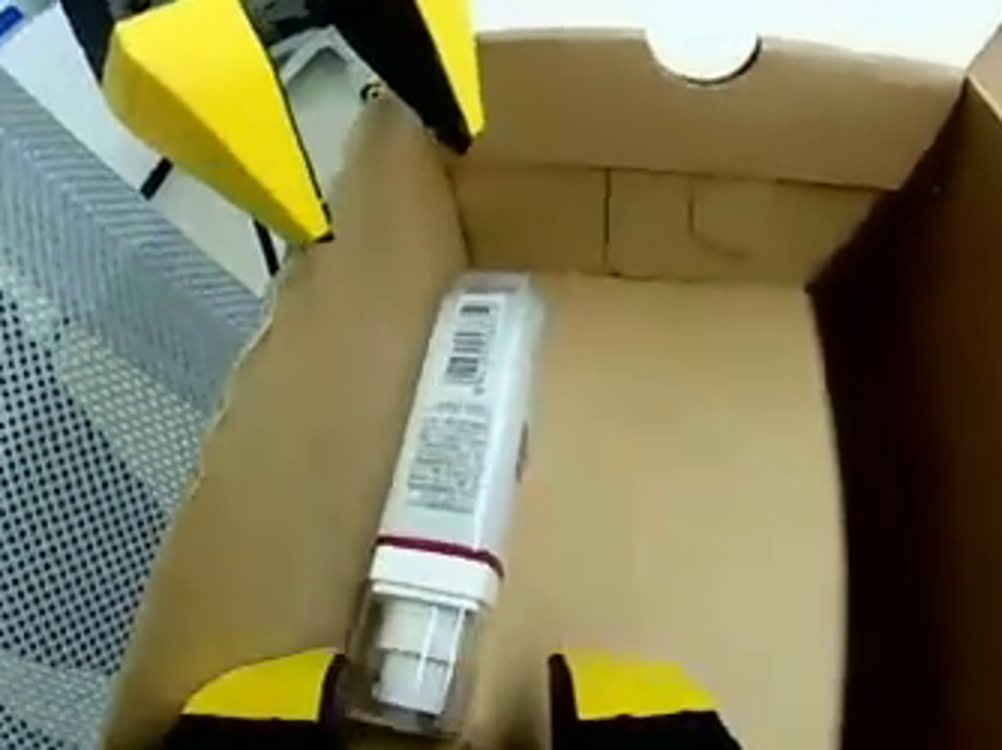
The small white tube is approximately 2.7 centimeters in width.
